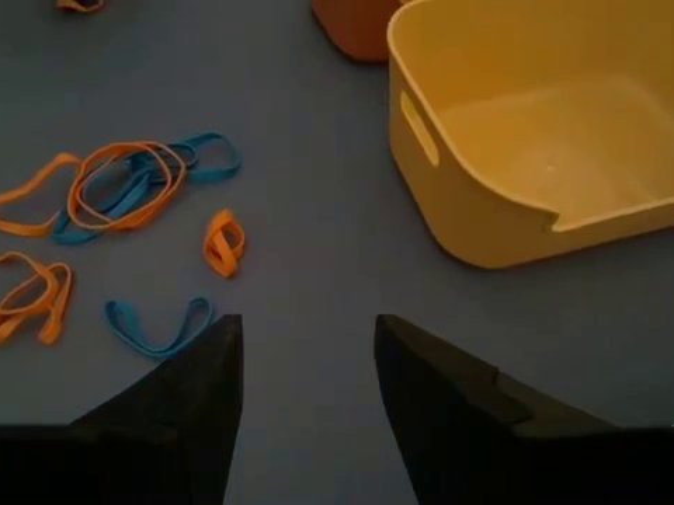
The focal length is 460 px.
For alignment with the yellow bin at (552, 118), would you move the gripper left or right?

right

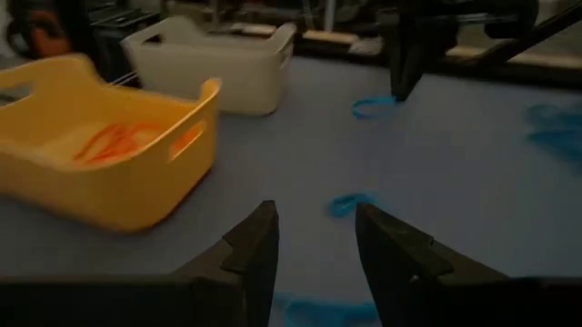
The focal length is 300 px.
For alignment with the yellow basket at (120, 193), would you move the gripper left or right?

left

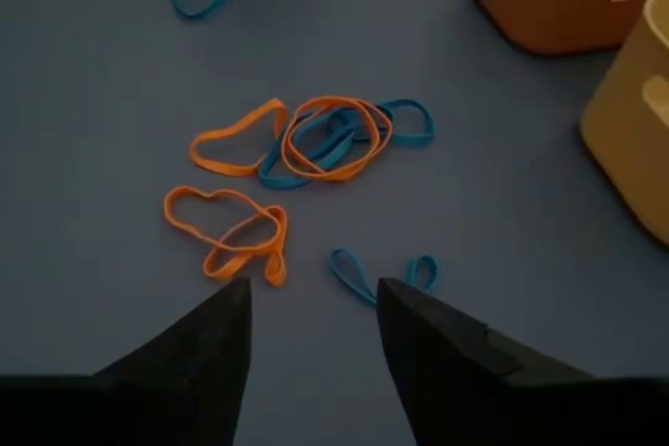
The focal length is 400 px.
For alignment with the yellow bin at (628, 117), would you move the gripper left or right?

right

